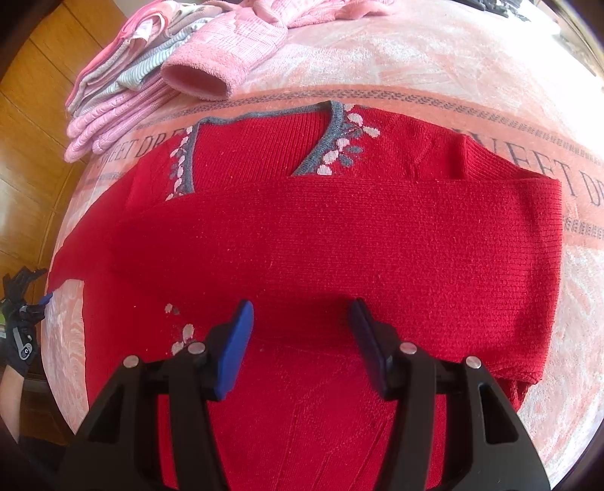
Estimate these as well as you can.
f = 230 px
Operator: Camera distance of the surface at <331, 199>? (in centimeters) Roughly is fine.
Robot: about 14 centimeters
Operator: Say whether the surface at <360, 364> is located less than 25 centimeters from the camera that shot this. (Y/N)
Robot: Y
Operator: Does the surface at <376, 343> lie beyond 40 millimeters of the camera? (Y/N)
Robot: Y
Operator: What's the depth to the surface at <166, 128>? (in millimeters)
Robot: about 265 millimeters
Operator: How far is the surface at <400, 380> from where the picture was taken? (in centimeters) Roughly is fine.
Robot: about 7 centimeters
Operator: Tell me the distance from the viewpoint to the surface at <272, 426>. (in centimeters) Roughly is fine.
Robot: about 11 centimeters
